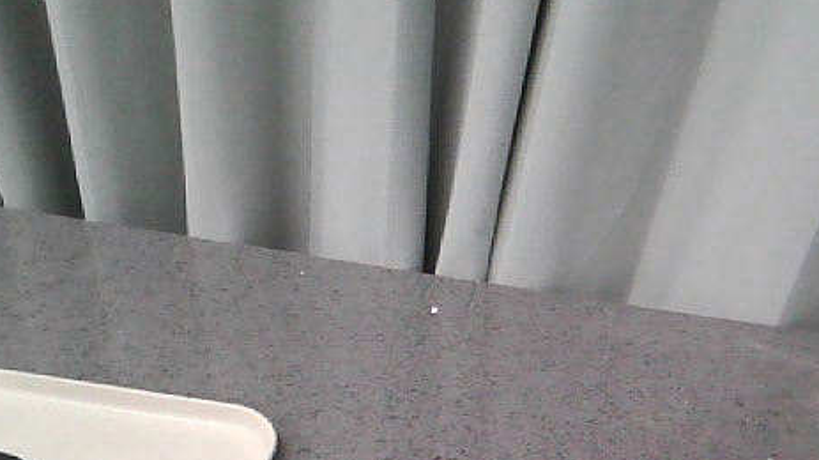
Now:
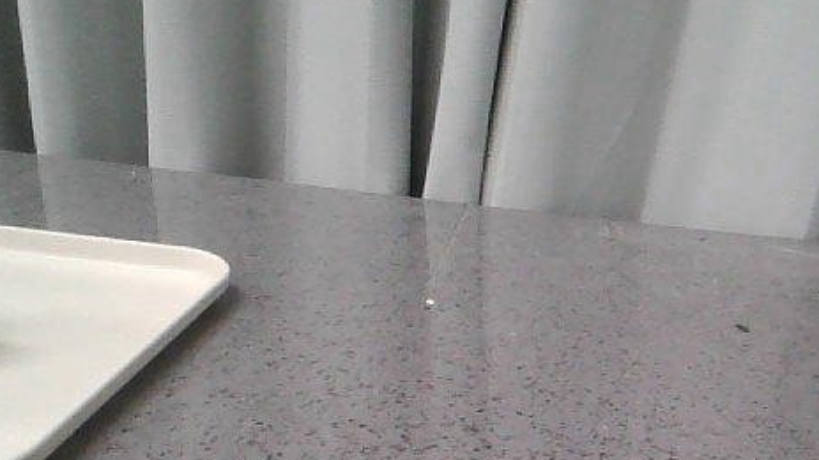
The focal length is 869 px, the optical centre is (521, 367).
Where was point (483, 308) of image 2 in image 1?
[486, 454]
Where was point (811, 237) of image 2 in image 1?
[782, 324]
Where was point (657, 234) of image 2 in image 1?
[644, 324]
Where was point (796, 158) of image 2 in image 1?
[776, 259]
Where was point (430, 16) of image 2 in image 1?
[447, 118]
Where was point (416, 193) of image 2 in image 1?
[430, 266]
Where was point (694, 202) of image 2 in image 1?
[682, 279]
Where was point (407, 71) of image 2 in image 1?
[425, 165]
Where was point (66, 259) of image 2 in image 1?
[137, 407]
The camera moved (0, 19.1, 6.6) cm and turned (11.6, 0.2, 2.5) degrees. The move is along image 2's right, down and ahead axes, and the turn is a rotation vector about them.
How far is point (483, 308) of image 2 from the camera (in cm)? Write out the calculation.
In image 1: (486, 454)
Lens distortion: small
Without the rotation = (486, 454) rotated by (-11.6, -0.2, -2.5) degrees = (489, 640)
Parallax in y = 640 - 308 = 332 px
Pixels from centre = 640 - 367 = 273 px
Depth = (focal length * move down - pixels from centre * move ahead) / parallax = (869 * 19.1 - 273 * 6.6) / 332 = (16597.9 - 1801.8) / 332 = 14796.1 / 332 = 44.6 cm
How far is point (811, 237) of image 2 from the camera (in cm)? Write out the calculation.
In image 1: (782, 324)
Lens distortion: small
Without the rotation = (782, 324) rotated by (-11.6, -0.2, -2.5) degrees = (783, 489)
Parallax in y = 489 - 237 = 252 px
Pixels from centre = 489 - 367 = 122 px
Depth = (focal length * move down - pixels from centre * move ahead) / parallax = (869 * 19.1 - 122 * 6.6) / 252 = (16597.9 - 805.2) / 252 = 15792.7 / 252 = 62.7 cm
